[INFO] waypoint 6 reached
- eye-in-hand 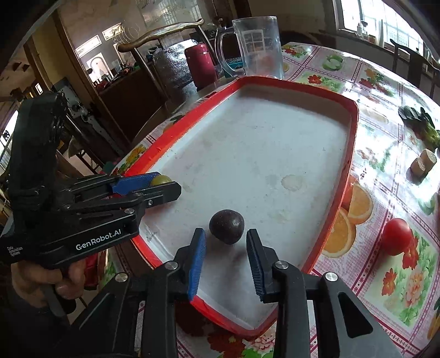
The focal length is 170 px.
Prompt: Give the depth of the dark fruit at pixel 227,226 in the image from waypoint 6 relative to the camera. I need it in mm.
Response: 118

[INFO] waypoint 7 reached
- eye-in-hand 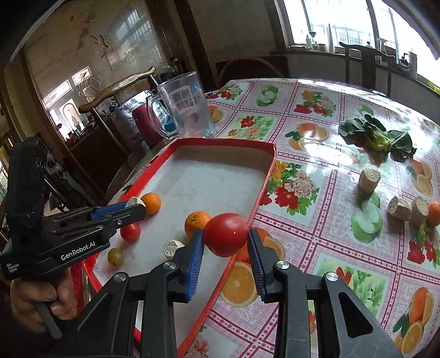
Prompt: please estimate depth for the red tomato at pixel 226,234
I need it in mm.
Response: 108

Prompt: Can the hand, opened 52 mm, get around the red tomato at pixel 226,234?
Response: yes

